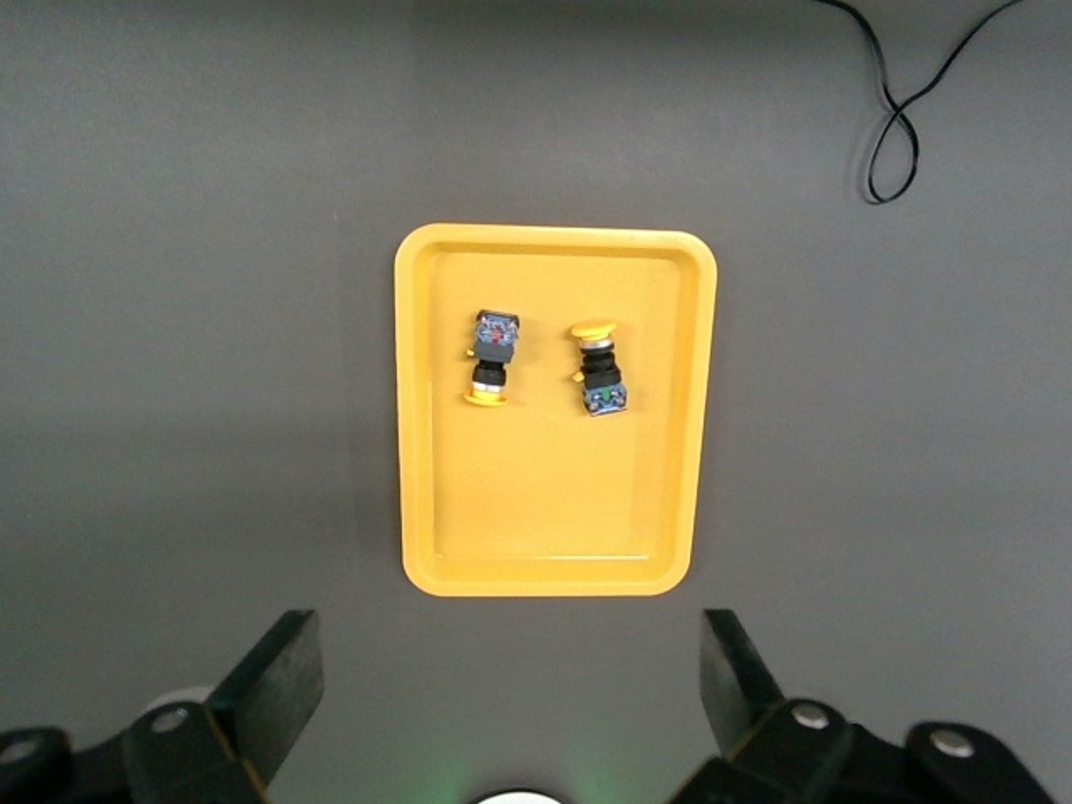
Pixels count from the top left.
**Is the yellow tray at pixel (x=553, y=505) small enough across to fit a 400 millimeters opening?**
yes

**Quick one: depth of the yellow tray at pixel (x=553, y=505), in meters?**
0.611

